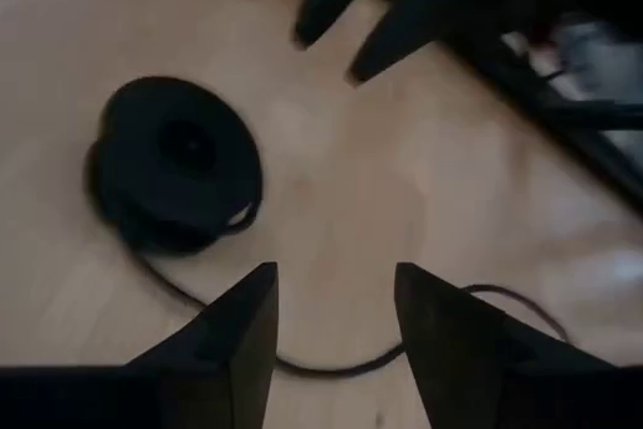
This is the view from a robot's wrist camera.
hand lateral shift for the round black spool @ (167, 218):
6.1 cm to the left
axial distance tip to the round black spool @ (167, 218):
4.7 cm
